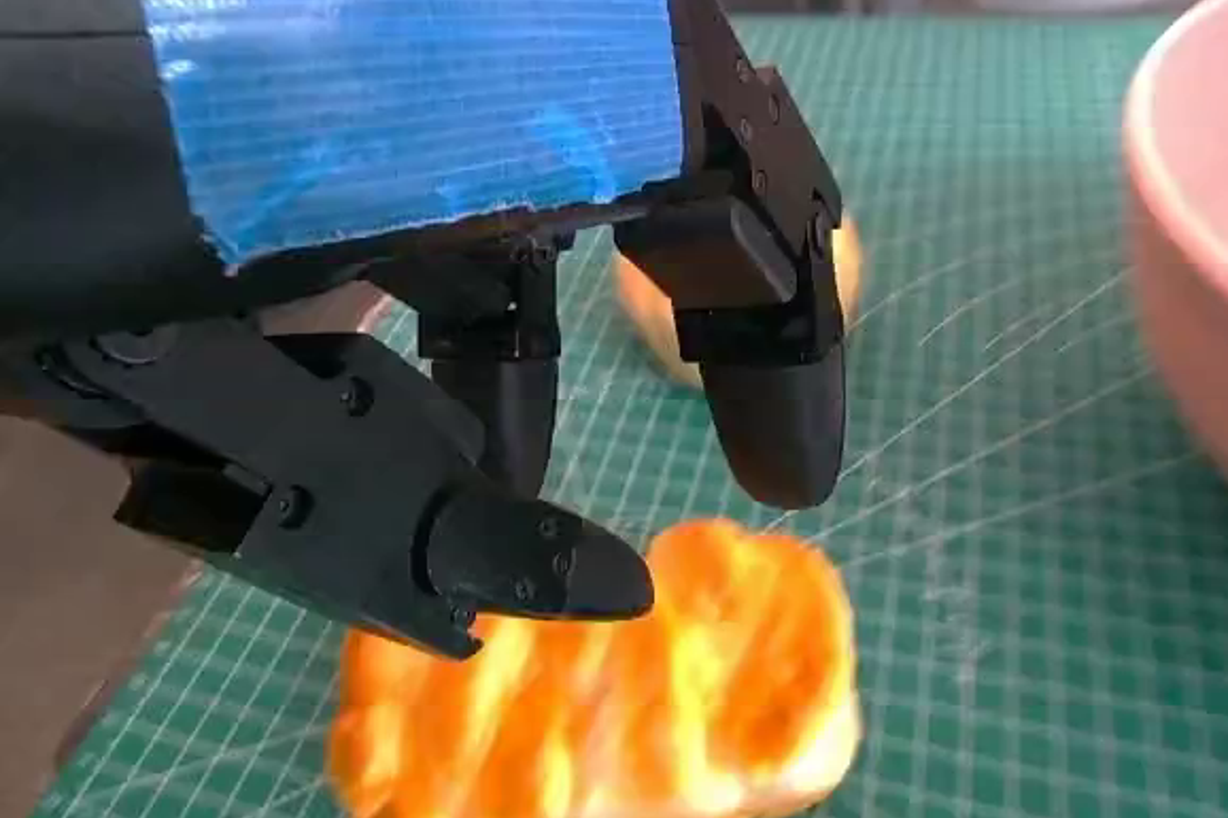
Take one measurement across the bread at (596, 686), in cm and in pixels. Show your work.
Real size ≈ 10.7 cm
Endpoints: (337, 707), (854, 666)
Apparent size = √((854 − 337)² + (707 − 666)²) = 519 px
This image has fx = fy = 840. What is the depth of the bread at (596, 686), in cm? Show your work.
Depth = focal length × real size ÷ apparent size = 840 × 10.7 ÷ 519 = 17.3 cm
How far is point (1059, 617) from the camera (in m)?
0.204
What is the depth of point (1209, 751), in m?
0.179
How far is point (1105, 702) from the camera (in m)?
0.189
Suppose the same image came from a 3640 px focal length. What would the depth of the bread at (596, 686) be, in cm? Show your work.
Depth = focal length × real size ÷ apparent size = 3640 × 10.7 ÷ 519 = 75.0 cm
